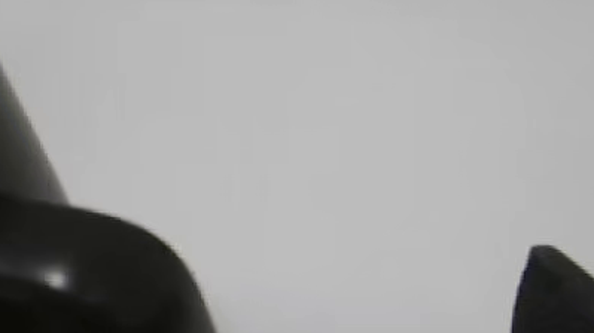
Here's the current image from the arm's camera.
### I want to know how far the handle near x=167, y=314 is from the camera.
8.8 centimeters

### Looking down from my wrist, is the handle near x=167, y=314 off to my left? Return a boolean.
true

